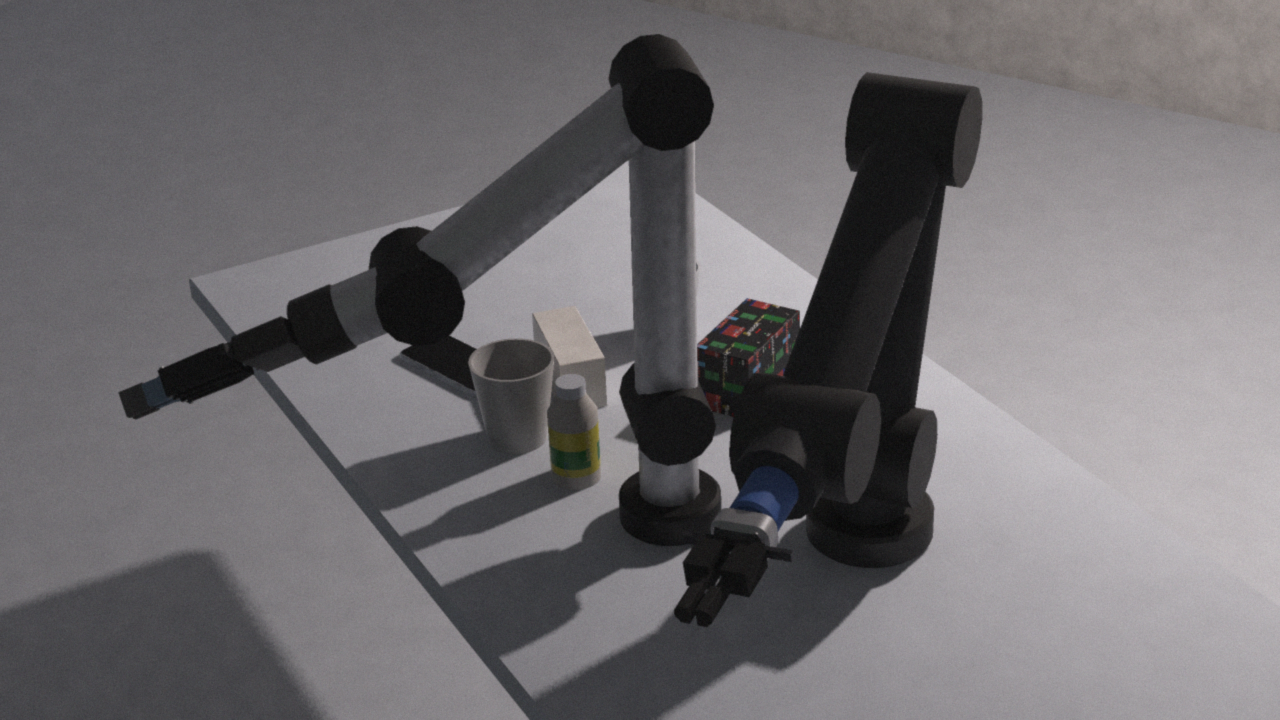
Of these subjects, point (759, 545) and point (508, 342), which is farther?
point (508, 342)

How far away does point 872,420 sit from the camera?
1.724 m

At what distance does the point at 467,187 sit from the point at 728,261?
184.7cm

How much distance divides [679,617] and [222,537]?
1773 mm

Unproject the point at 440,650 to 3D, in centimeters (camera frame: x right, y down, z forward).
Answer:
(-28.8, 41.9, 292.8)

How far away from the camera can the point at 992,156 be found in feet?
14.150

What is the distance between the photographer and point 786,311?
2235 mm

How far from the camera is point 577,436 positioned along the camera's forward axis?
2051 millimetres

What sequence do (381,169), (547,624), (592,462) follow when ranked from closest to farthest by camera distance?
(547,624), (592,462), (381,169)

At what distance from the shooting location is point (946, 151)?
6.005 feet

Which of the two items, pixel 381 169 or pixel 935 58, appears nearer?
pixel 381 169

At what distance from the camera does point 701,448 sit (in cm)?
194.7

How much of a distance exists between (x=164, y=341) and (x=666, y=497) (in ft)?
6.533

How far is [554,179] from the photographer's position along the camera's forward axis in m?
1.780

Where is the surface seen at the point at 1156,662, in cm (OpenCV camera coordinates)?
(46.1, 27.0, 181.0)

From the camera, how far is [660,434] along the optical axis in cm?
192.9

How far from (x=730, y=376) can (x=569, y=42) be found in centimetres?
292.9

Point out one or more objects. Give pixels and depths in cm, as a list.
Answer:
- box (572, 349): 220.9 cm
